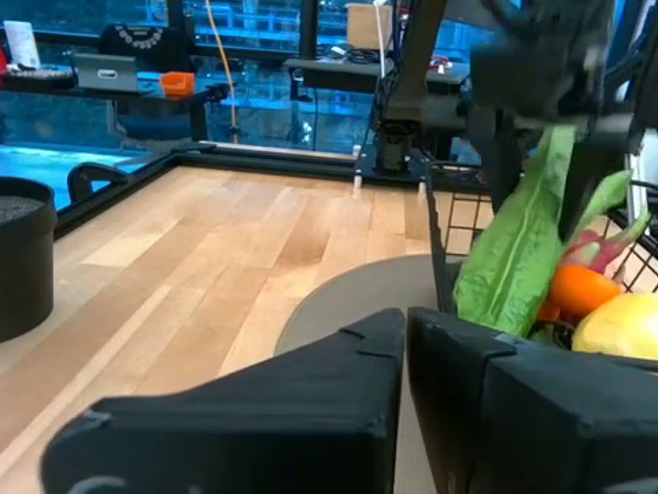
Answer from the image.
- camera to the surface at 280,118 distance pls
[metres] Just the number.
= 3.2
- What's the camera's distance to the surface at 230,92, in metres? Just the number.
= 3.0
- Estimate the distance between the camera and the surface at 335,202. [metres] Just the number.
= 0.8
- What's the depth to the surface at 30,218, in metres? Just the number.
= 0.4
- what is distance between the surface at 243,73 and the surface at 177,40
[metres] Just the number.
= 0.5
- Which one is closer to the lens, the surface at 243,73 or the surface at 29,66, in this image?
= surface at 29,66
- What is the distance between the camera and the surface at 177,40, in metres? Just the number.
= 3.2
